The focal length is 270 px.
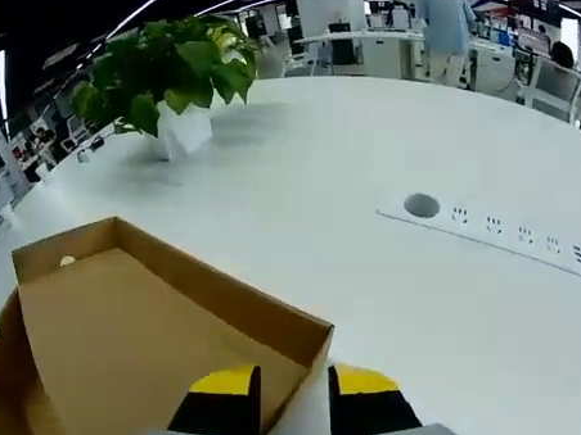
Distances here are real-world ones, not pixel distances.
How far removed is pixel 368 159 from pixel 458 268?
202 mm

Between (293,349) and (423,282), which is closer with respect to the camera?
(293,349)

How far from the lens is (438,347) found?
160 mm

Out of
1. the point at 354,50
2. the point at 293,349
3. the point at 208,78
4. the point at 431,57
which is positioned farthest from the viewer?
the point at 354,50

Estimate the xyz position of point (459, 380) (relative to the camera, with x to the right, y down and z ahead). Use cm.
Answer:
(12.0, 11.1, 13.7)

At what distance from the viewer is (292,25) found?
4516mm

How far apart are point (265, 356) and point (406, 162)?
300mm

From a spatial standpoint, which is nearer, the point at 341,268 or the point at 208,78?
the point at 341,268

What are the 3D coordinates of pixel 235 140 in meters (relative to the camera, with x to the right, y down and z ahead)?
(-0.104, -0.149, 0.498)

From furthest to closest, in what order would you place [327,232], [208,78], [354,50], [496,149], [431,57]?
[354,50] > [431,57] > [208,78] > [496,149] > [327,232]

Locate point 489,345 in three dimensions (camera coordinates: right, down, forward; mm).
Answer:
(152, 93, 148)

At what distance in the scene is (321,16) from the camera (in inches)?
153.50

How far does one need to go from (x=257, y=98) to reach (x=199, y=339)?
68.6 cm

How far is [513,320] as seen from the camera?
0.506ft

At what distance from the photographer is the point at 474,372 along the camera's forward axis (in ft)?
0.448

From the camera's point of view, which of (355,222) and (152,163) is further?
(152,163)

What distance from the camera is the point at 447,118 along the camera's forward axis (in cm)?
43.7

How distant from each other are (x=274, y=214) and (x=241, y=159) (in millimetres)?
165

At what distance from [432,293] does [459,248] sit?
2.42 inches

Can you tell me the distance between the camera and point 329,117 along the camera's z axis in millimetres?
500

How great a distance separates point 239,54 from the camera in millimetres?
435

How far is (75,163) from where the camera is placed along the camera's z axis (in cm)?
85.3

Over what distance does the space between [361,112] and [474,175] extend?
0.885ft
